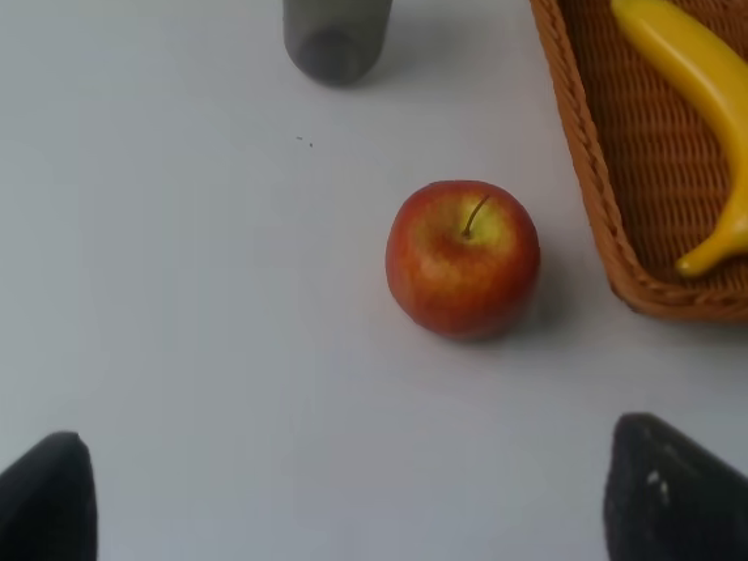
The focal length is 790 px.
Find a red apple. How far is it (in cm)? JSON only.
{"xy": [463, 258], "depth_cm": 38.2}
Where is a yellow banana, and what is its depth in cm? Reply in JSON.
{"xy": [697, 90], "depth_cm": 47.7}
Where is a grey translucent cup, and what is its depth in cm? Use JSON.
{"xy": [340, 3], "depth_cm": 43.3}
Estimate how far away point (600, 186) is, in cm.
41.3
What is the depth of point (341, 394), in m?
0.412
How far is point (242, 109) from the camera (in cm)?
48.5
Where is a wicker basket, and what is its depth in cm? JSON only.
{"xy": [578, 118], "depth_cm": 43.1}
